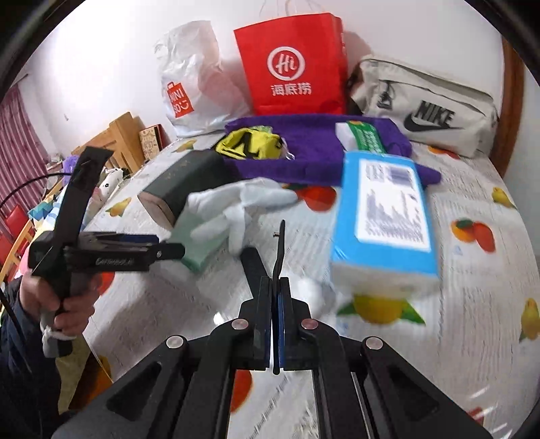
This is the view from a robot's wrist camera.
further back: the yellow-black pouch @ (248,145) or the surface at (176,129) - the surface at (176,129)
the surface at (270,283) range from camera - 4 inches
estimated 3D distance, the white-green packet @ (363,136) to the yellow-black pouch @ (248,145) - 8 inches
farther of the white-green packet @ (363,136) and the surface at (382,336) - the white-green packet @ (363,136)
the surface at (143,107) z-depth - 28 inches
nearest pick (the surface at (241,362), the surface at (123,299)) - the surface at (241,362)
range the surface at (143,107) to the surface at (270,283) - 41 inches
the surface at (356,336) distance to camera - 6 inches
